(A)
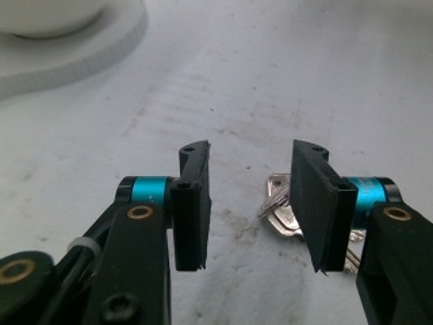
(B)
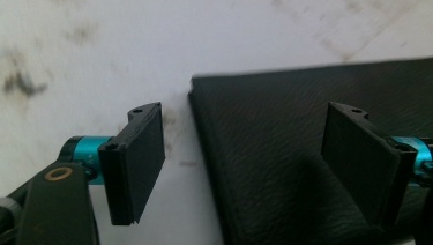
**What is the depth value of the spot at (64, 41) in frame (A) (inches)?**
8.6in

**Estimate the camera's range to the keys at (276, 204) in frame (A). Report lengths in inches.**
6.2in

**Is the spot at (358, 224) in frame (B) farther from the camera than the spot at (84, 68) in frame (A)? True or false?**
False

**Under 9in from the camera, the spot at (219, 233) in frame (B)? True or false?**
True

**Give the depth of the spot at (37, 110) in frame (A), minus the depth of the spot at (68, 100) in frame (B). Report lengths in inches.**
3.0in

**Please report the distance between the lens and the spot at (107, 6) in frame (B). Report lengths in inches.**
6.2in

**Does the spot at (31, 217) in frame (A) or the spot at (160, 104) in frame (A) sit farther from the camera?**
The spot at (160, 104) in frame (A)

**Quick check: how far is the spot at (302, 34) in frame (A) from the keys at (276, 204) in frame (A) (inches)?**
6.7in

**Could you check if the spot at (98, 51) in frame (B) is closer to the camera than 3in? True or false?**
False

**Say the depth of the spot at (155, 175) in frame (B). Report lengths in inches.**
4.0in

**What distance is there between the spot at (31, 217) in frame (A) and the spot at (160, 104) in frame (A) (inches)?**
3.9in

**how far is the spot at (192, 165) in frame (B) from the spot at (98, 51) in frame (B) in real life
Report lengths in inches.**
3.3in

